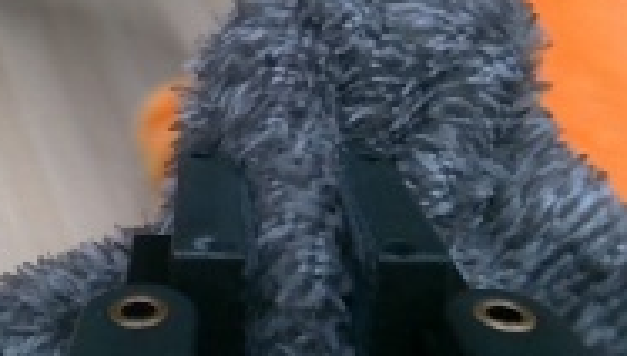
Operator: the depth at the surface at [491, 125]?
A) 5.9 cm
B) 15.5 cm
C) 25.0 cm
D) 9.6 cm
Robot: D
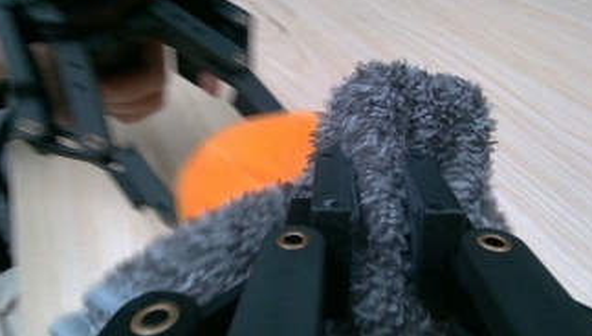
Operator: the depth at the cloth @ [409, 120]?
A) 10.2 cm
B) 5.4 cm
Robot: A
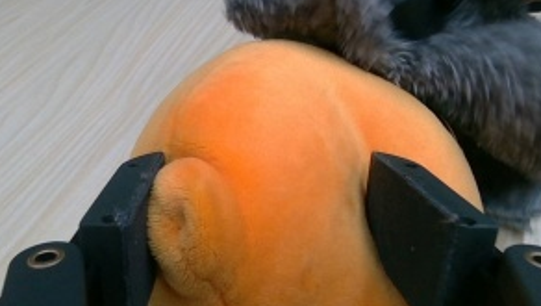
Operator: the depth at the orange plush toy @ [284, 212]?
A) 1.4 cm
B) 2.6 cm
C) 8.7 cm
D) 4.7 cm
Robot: C
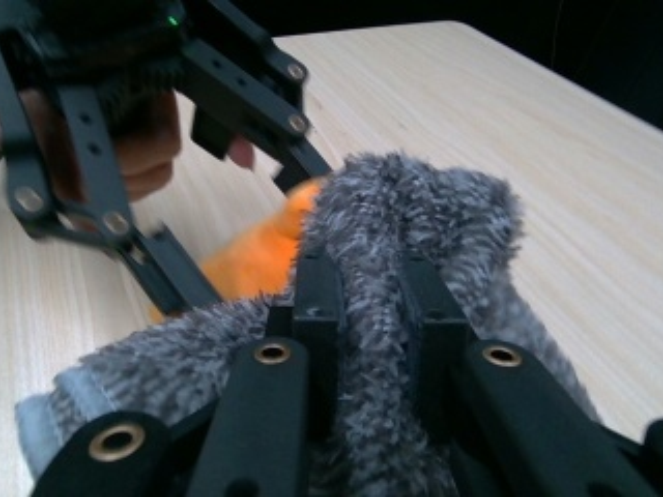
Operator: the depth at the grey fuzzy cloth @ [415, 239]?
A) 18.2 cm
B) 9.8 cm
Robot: B
